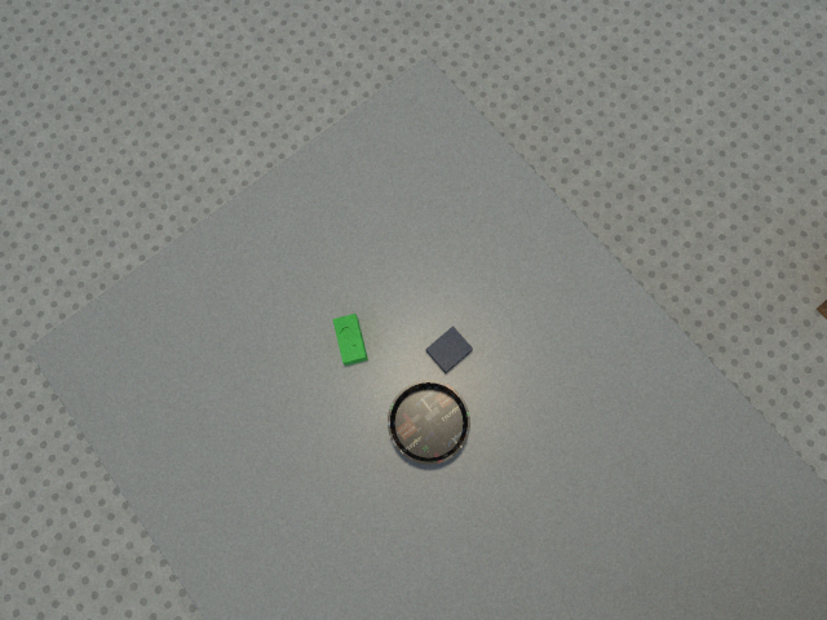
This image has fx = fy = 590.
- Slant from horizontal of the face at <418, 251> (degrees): 0°
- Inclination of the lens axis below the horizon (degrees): 78°
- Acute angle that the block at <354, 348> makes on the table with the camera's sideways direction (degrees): 76°
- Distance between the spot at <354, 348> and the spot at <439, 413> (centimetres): 18 cm
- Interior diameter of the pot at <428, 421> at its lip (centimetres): 12 cm
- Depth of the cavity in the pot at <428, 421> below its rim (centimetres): 7 cm
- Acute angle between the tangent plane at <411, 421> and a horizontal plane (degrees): 0°
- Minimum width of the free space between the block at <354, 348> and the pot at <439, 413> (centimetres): 8 cm
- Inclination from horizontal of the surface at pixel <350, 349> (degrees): 1°
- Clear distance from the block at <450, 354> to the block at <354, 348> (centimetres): 10 cm
